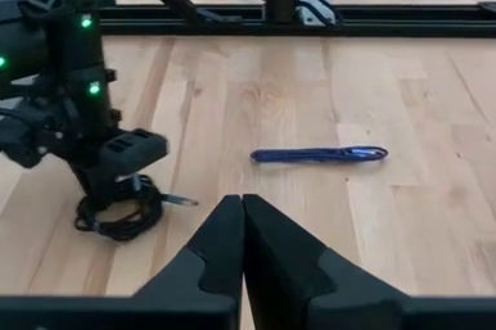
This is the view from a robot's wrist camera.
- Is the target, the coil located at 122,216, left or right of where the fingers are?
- I'd say left.
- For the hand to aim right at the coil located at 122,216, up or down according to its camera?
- Move the hand down.
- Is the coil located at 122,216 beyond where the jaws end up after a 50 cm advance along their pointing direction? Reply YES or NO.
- NO
